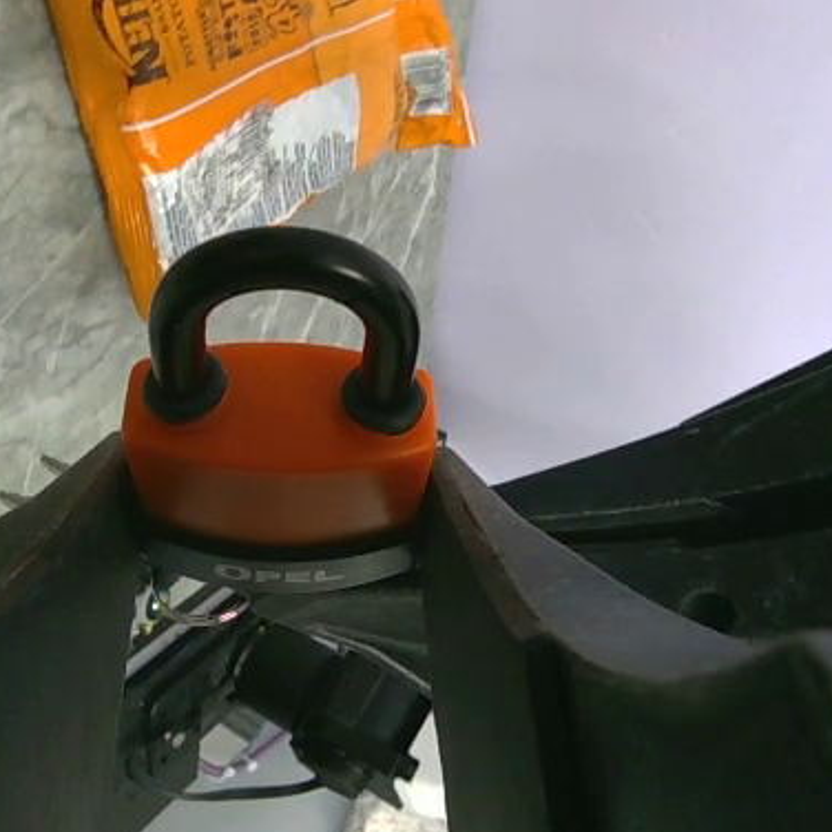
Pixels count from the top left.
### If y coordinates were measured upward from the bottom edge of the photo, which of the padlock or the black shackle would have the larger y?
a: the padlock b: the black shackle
b

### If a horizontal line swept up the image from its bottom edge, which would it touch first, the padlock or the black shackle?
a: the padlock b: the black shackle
a

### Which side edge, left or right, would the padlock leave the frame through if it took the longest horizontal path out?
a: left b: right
b

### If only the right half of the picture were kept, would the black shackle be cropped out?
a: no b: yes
b

